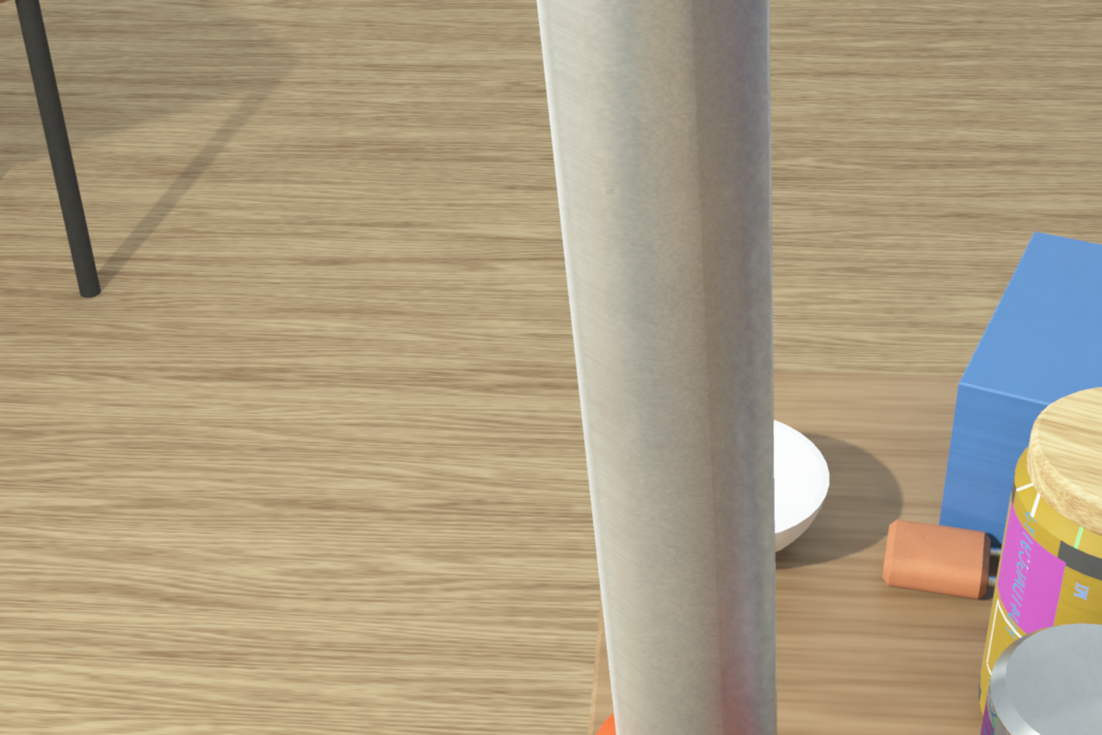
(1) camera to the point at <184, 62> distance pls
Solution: Around 113 inches
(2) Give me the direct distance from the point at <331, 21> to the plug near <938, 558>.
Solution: Around 97 inches
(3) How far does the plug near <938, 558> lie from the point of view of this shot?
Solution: Around 27 inches
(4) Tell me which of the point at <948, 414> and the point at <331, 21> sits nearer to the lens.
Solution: The point at <948, 414>
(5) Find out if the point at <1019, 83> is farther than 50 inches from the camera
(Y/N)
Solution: Y
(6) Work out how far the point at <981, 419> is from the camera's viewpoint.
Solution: Around 27 inches
